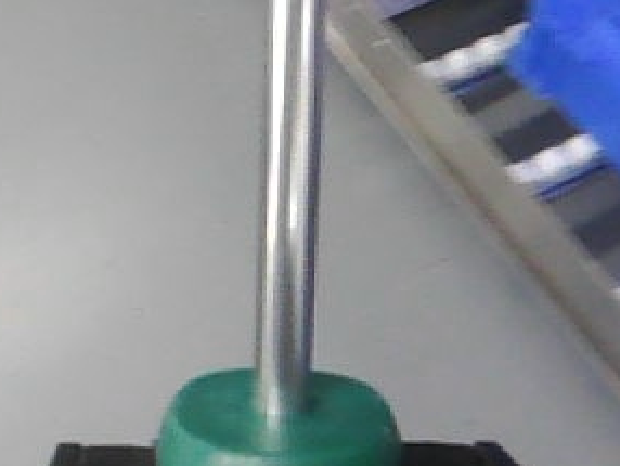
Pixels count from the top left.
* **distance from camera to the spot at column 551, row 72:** 101 centimetres
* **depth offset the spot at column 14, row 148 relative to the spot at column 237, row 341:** 20 centimetres
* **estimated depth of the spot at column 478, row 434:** 117 centimetres
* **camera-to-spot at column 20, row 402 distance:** 127 centimetres
